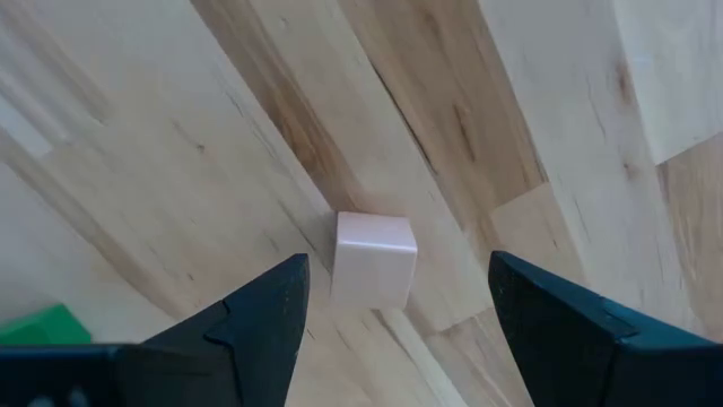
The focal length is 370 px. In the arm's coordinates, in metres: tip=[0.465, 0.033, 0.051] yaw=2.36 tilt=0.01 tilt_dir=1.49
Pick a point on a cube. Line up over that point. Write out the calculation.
Cube: pixel (375, 260)
Going straight down, the gripper lands at: (392, 201)
Gap right in the image ≈ -0.008 m
Gap up in the image ≈ -0.013 m
Image right, in the arm's axes = (cos(yaw), sin(yaw)) = (cos(2.36), sin(2.36)) = (-0.710, 0.704)
Image up, in the arm's axes = (-sin(yaw), cos(yaw)) = (-0.704, -0.710)
Move = gap right · image right + gap up · image up = -0.008 · (-0.710, 0.704) + (-0.013) · (-0.704, -0.710) = (0.015, 0.004) m
Goal = tip + move = (0.465, 0.033) + (0.015, 0.004) = (0.480, 0.037) m
Length of the move = √(0.015² + 0.004²) = 0.016 m
Lined up before moving (within 0.02 m)? 0.016 < 0.02, so yes
